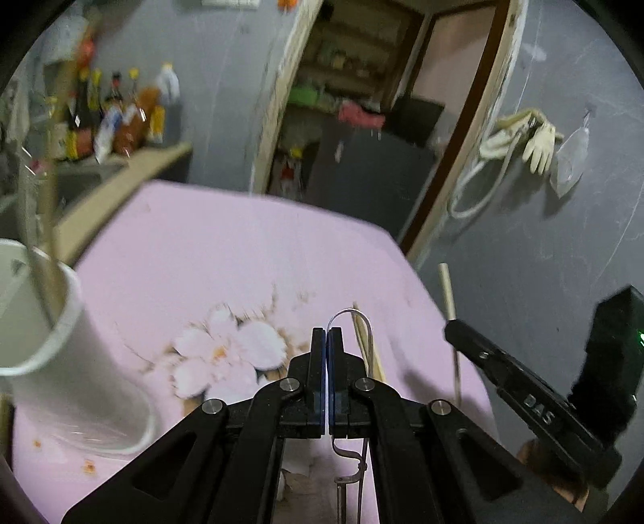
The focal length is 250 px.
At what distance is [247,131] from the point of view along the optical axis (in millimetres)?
624

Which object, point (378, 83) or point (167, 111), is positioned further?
point (378, 83)

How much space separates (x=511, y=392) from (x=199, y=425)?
14.3 centimetres

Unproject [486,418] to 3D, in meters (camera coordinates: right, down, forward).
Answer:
(0.182, 0.164, 0.195)

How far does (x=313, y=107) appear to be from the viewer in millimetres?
1595

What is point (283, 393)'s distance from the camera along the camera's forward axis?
73 mm

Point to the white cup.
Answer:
[60, 343]

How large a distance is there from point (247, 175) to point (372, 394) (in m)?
0.78

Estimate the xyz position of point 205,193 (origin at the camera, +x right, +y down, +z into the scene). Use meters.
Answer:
(-0.198, -0.132, 0.367)

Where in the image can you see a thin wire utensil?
(370, 342)

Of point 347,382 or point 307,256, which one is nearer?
point 347,382

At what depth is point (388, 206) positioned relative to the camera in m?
1.28

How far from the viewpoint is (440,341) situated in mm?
273

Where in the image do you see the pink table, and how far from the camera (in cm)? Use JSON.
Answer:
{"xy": [201, 242], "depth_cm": 28.3}

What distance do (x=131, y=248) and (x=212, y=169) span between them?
1.771ft

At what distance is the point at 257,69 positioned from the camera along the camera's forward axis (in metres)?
0.50

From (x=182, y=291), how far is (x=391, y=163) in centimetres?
116.2

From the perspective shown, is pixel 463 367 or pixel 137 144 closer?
pixel 463 367

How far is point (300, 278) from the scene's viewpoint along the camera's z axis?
0.949ft

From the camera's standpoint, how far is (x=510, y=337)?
63.9 cm
